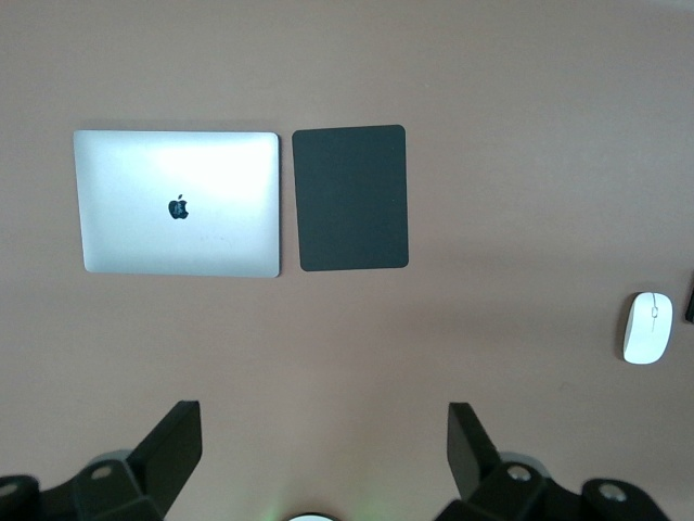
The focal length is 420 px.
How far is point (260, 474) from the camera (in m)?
0.702
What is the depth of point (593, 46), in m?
0.582
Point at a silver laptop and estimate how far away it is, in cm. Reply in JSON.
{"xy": [177, 203], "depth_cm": 62.1}
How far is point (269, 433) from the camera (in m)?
0.689
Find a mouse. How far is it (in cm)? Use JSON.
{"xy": [648, 325], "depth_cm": 62.0}
